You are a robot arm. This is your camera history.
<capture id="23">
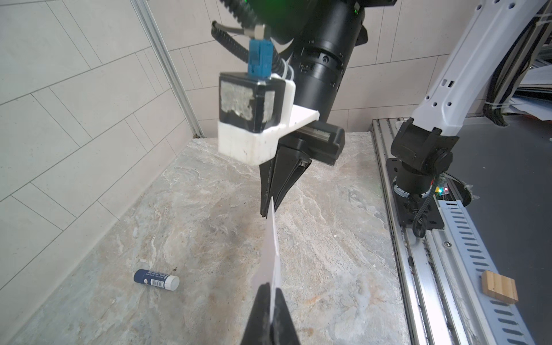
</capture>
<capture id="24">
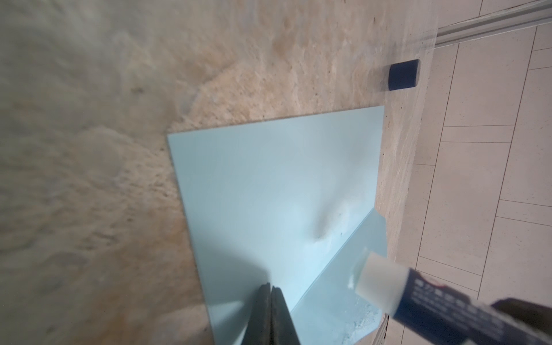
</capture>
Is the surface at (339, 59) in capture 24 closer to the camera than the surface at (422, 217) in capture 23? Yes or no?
Yes
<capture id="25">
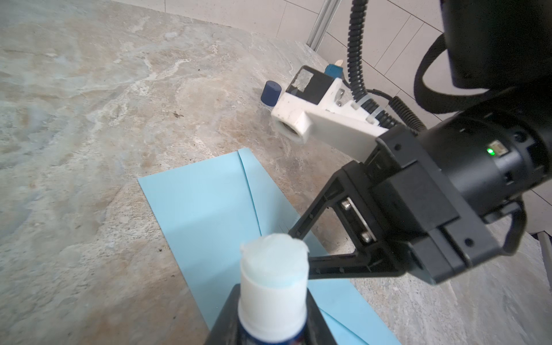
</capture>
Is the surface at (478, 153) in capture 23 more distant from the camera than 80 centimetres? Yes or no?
No
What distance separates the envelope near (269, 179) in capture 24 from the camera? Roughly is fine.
Approx. 9 centimetres
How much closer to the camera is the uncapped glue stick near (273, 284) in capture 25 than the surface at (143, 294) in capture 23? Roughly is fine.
34 centimetres
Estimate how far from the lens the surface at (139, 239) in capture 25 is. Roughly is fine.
Approx. 13 centimetres
